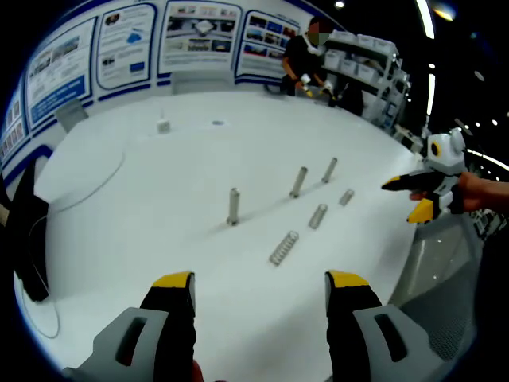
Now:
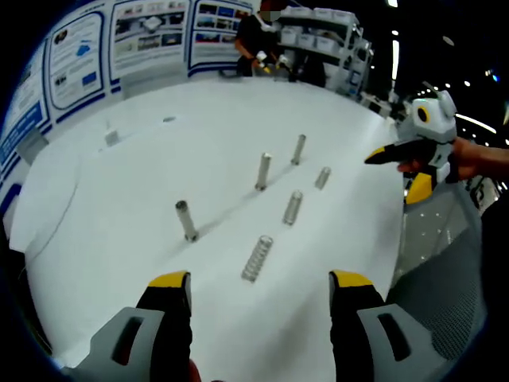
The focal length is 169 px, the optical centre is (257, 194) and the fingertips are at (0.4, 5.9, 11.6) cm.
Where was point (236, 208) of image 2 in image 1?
[271, 208]
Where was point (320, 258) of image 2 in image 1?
[332, 262]
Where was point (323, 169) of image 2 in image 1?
[347, 190]
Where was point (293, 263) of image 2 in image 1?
[310, 259]
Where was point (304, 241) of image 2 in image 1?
[322, 244]
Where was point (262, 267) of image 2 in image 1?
[285, 256]
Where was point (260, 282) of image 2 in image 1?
[282, 269]
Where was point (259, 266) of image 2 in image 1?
[284, 255]
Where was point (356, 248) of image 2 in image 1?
[364, 260]
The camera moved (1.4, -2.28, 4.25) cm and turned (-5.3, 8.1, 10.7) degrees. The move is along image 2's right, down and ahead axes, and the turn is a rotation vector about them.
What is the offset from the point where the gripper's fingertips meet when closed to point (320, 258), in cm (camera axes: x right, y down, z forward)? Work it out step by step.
Same point in image 1: (332, 262)
Lens distortion: large, but it mostly cancels out here
Corrected for the turn = (332, 262) rotated by (5.3, -8.1, -10.7) degrees = (312, 230)
Disparity in y = 230 - 258 = -28 px
Pixels from centre = 230 - 194 = 36 px
Depth = (focal length × move down - pixels from centre × move ahead) / disparity = (169 × (-2.28) - 36 × 4.25) / (-28) = (-385.32 - 153) / (-28) = -538.32 / (-28) = 19.2 cm
Right of the camera ≈ 7.9 cm
Down from the camera ≈ 8.0 cm
Offset = (right, down, depth) - fingertips = (7.9, 8.0, 19.2) - (0.4, 5.9, 11.6) = (7.5, 2.1, 7.6) cm
Would closing now pinch that exact spot? no
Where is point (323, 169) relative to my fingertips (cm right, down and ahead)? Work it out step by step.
Same point in image 1: (347, 190)
Lens distortion: small
Corrected for the turn = (347, 190) rotated by (5.3, -8.1, -10.7) degrees = (316, 161)
Disparity in y = 161 - 169 = -8 px, too small to triangulate
Estimated depth ≈ 29.3 cm
Right of the camera ≈ 12.2 cm
Down from the camera ≈ -4.8 cm
Offset = (right, down, depth) - fingertips = (12.2, -4.8, 29.3) - (0.4, 5.9, 11.6) = (11.8, -10.7, 17.7) cm
Would closing now pinch that exact spot? no
